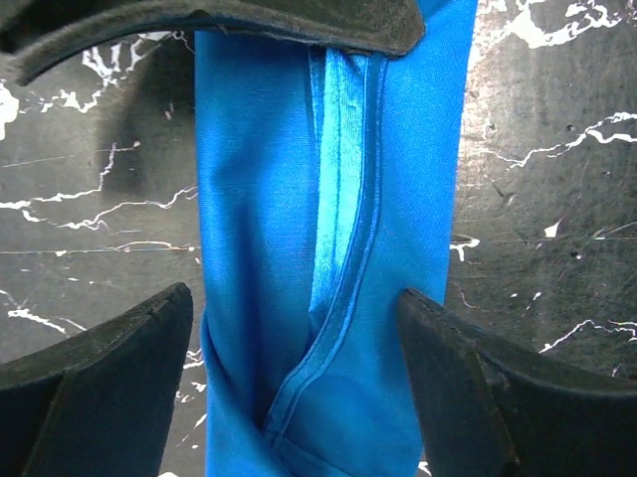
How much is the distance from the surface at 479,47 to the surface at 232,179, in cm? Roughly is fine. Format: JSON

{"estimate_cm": 10}

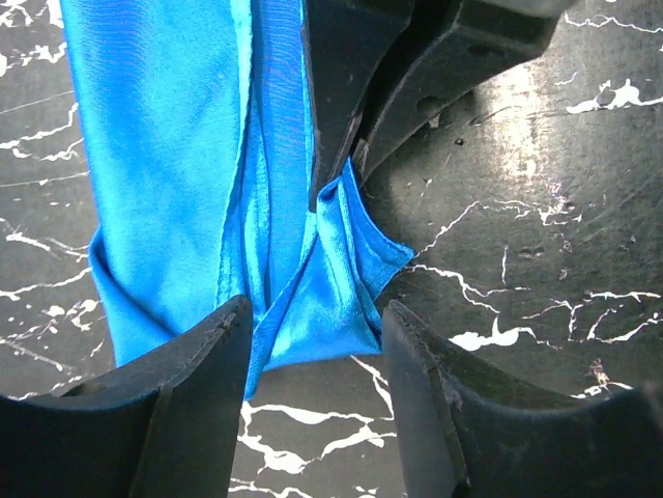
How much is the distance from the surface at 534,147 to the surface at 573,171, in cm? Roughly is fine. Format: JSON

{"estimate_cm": 2}

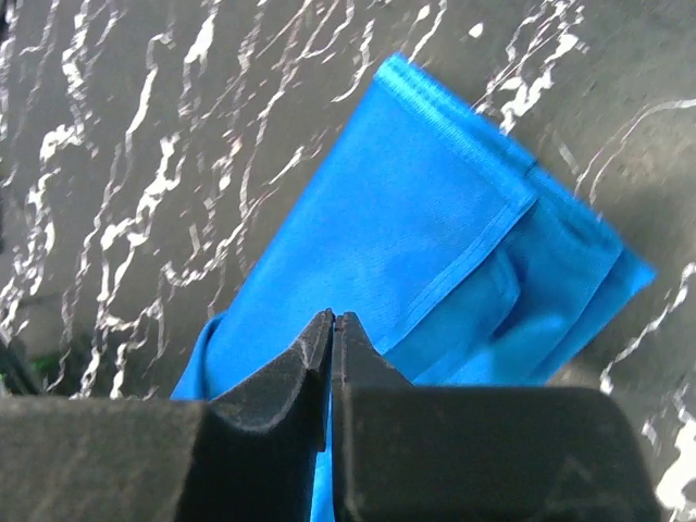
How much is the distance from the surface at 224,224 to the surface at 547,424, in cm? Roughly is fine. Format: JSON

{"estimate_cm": 27}

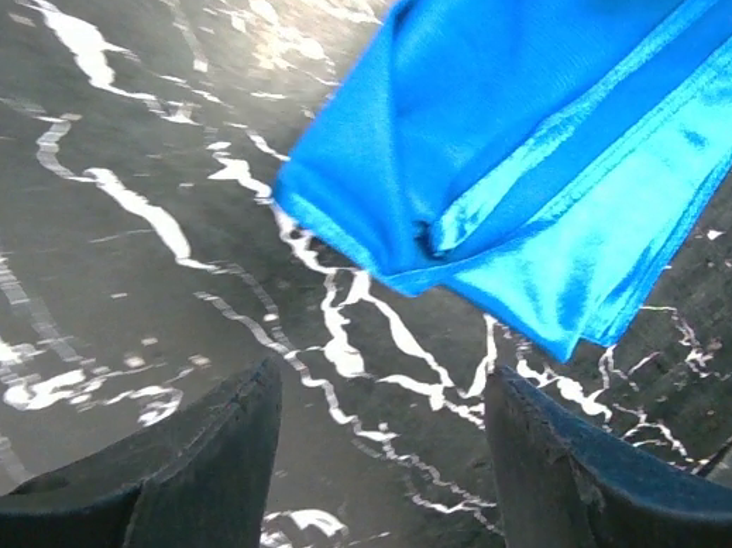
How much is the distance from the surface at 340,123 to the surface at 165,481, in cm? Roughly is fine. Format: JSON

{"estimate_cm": 17}

